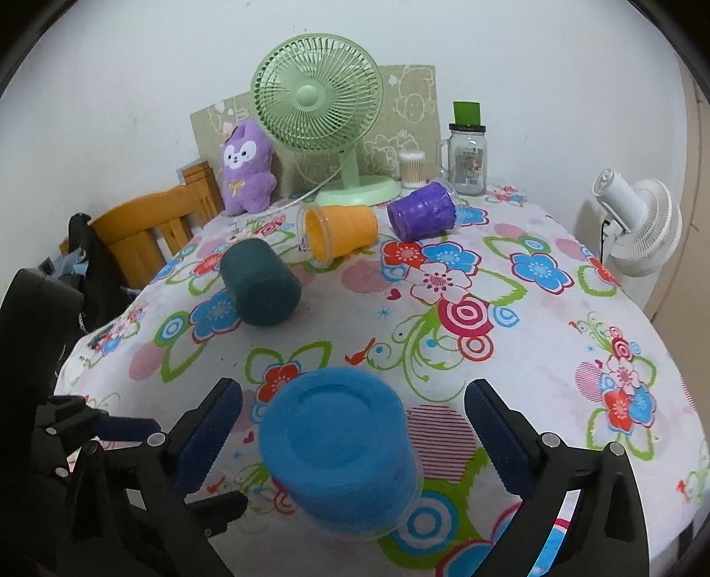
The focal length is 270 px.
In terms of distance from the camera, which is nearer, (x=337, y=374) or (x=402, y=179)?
(x=337, y=374)

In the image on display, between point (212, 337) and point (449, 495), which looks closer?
point (449, 495)

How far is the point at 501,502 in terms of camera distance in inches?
4.28

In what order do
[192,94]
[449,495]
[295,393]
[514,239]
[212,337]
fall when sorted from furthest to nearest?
[192,94], [514,239], [212,337], [449,495], [295,393]

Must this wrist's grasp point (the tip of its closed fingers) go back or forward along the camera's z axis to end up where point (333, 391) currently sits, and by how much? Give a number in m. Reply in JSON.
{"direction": "back", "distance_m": 0.030}

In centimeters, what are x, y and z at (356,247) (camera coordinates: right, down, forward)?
(0.4, -6.8, 33.0)

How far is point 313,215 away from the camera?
317mm

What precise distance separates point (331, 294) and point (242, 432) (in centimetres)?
16.3

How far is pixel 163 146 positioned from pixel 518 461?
903 mm

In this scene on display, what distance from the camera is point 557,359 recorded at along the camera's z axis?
174 millimetres

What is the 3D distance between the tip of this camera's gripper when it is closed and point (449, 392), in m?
0.086

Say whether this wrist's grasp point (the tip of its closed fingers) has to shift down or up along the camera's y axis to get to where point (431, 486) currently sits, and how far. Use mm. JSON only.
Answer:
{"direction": "down", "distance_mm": 70}

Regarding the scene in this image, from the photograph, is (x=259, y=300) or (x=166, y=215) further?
(x=166, y=215)

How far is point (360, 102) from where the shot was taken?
1.084 feet

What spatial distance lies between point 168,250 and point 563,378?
1.000 metres

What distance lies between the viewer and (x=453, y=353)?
202 mm

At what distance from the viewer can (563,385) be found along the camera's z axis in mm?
156

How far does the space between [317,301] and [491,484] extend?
0.225 meters

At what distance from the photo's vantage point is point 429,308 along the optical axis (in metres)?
0.246

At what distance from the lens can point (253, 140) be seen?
0.498m

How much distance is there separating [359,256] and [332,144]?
0.719 feet

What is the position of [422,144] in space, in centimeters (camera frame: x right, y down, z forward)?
(16.3, -37.0, 54.4)

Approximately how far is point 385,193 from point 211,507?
520 mm

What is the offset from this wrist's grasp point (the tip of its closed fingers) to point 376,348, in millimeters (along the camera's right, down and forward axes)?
(19, 0, 90)

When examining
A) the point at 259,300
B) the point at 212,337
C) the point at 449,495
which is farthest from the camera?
the point at 212,337

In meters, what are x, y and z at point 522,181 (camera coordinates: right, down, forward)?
(0.446, -0.321, 0.562)

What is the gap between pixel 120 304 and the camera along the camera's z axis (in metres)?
0.759
